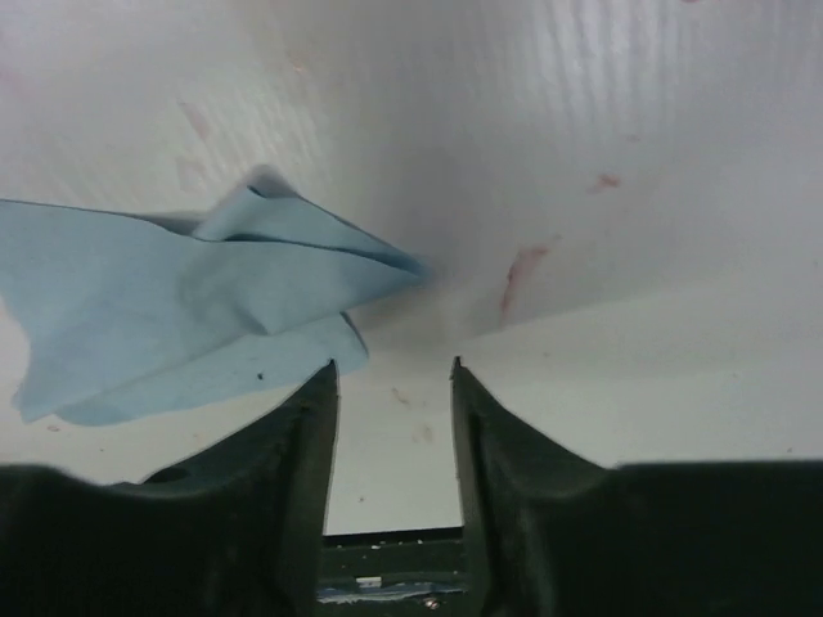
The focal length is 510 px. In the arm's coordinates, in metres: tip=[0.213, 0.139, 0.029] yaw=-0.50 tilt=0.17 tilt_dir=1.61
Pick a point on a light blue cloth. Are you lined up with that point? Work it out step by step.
Light blue cloth: pixel (147, 320)
Spot straight below the gripper: (400, 339)
Offset right in the picture ≈ -0.082 m
Offset up in the picture ≈ 0.004 m
Picture right, in the arm's axes = (cos(yaw), sin(yaw)) = (cos(-0.50), sin(-0.50)) = (0.878, -0.479)
Picture up, in the arm's axes = (-sin(yaw), cos(yaw)) = (0.479, 0.878)
Move = offset right × picture right + offset up × picture up = -0.082 × (0.878, -0.479) + 0.004 × (0.479, 0.878) = (-0.070, 0.043) m
New position = tip + move = (0.213, 0.139) + (-0.070, 0.043) = (0.143, 0.182) m
Length of the move = √((-0.070)² + 0.043²) = 0.082 m
Lined up (within 0.02 m)? 0.082 ≥ 0.02, so no
